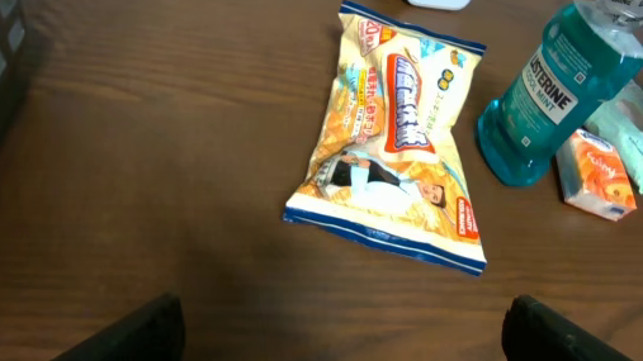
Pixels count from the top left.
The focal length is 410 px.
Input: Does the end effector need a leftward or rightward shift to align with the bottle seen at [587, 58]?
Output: I'm going with right.
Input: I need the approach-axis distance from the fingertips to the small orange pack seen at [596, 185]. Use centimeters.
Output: 22.0 centimeters more.
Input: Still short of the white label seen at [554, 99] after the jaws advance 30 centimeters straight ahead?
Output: No.
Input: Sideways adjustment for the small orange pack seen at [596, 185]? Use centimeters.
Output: I'd say 20.6 centimeters right.
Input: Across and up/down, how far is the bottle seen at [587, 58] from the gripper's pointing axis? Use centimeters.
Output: It's 15.8 centimeters right and 2.2 centimeters up in the gripper's frame.
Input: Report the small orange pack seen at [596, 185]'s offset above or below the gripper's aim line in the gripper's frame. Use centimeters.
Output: It's 8.3 centimeters down in the gripper's frame.
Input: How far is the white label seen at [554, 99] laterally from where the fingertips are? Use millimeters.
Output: Estimate: 150 millimeters right.
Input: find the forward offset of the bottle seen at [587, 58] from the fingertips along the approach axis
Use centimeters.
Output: Roughly 19.6 centimeters ahead of the tips.
